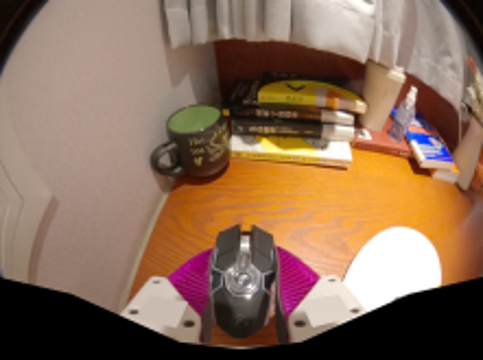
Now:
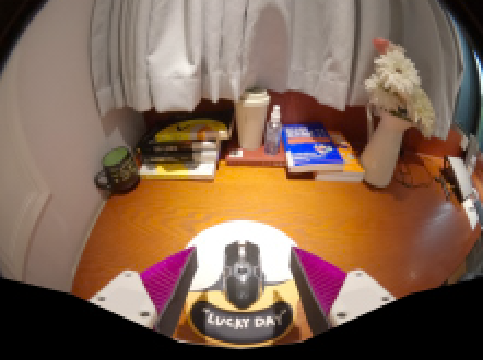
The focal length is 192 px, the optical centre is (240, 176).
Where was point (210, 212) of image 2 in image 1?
[361, 217]
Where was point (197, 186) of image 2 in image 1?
[330, 175]
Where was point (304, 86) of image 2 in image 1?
[420, 72]
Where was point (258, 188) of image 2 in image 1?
[397, 183]
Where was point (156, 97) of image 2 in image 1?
[311, 22]
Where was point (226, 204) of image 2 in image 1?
[374, 204]
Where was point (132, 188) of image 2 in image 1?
[218, 174]
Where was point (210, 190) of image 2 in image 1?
[350, 183]
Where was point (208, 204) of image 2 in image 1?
[354, 204]
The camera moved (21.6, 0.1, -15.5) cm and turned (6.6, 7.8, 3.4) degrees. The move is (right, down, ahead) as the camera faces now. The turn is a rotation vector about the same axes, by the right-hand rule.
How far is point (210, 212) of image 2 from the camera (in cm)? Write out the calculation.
In image 1: (361, 217)
Lens distortion: too large to triangulate
Depth by eye ≈ 41.0 cm
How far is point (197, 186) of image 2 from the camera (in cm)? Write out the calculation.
In image 1: (330, 175)
Lens distortion: too large to triangulate
Depth by eye ≈ 46.8 cm
